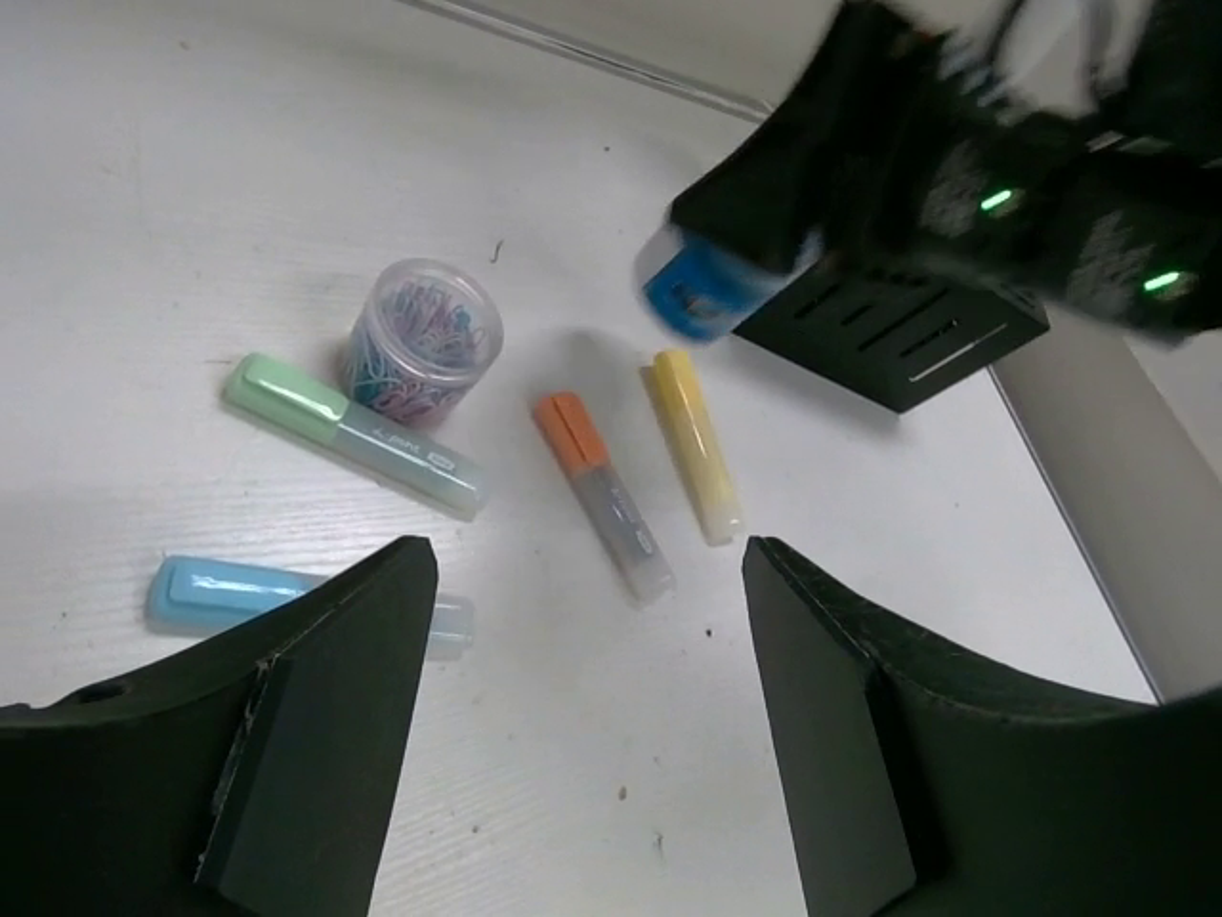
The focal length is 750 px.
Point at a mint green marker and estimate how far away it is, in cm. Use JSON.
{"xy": [264, 386], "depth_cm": 30.3}
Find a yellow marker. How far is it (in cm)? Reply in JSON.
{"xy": [680, 400], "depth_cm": 44.5}
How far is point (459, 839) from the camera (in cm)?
28.5
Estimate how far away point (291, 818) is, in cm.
8.5
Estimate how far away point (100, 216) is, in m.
0.31
